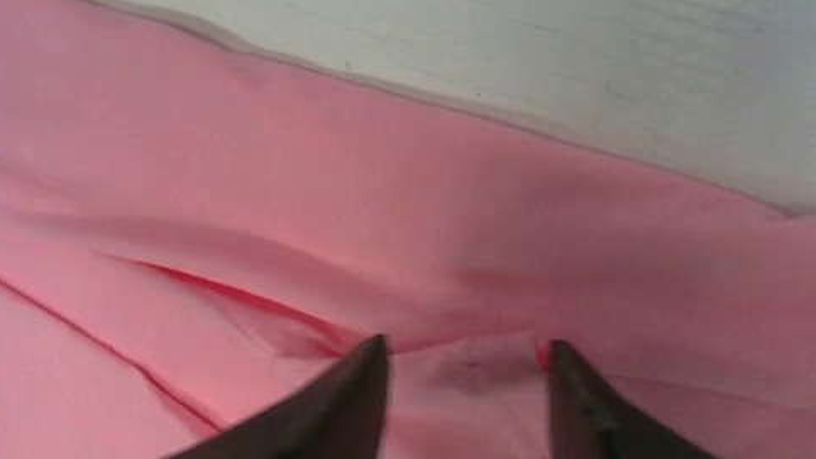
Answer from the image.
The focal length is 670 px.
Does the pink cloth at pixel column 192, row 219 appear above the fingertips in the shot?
yes
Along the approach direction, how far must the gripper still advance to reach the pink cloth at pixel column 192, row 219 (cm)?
7
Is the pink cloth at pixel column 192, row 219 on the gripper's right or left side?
left
